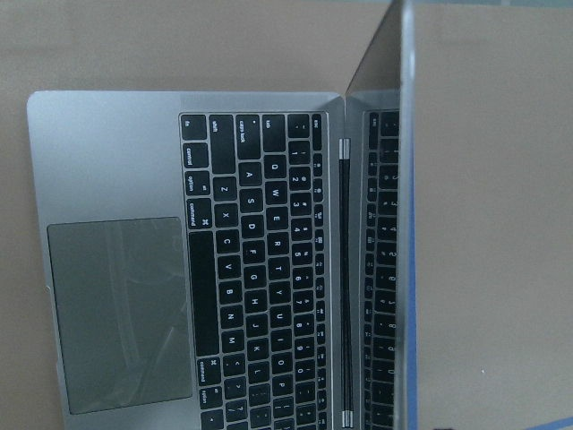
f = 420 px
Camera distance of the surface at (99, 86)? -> 0.284 metres.
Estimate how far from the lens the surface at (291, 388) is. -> 0.341 metres.
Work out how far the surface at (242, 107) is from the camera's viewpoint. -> 0.304 metres.
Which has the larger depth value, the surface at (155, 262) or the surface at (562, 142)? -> The surface at (562, 142).
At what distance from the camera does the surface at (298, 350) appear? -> 0.338 metres.
